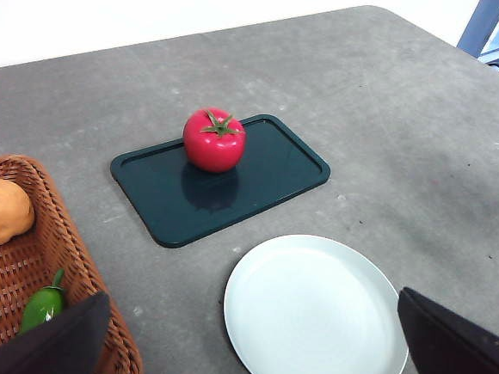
Suppose the planner mirrors the frame horizontally. Which side, left or right, holds the green pepper at (47, 303)? Answer in JSON.
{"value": "right"}

Which of the gripper's sides, right or left, faces away from the green pepper at (47, 303) from the wrist camera's view? Answer in JSON.
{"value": "right"}

